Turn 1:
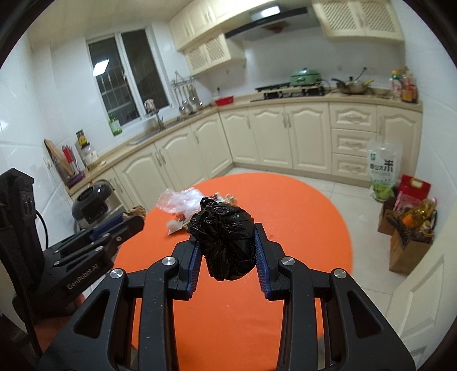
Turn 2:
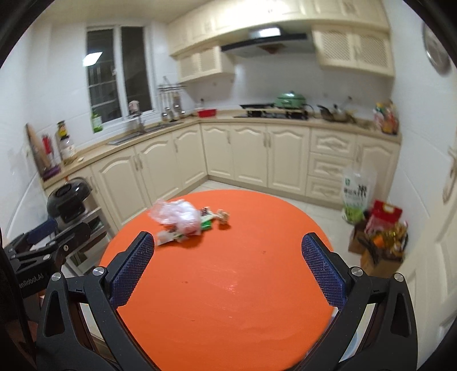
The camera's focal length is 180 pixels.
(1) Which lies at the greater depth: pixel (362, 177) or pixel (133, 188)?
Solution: pixel (133, 188)
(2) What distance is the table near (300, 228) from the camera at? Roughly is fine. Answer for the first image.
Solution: about 0.3 meters
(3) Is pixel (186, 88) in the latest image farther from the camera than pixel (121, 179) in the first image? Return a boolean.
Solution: true
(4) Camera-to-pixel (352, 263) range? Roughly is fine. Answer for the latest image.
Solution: about 0.9 meters
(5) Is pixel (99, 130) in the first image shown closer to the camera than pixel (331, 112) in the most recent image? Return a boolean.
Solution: false
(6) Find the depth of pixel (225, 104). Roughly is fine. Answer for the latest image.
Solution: about 2.3 meters
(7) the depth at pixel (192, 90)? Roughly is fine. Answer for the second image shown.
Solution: about 2.4 meters
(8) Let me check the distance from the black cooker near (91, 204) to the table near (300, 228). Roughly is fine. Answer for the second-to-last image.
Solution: about 0.9 meters
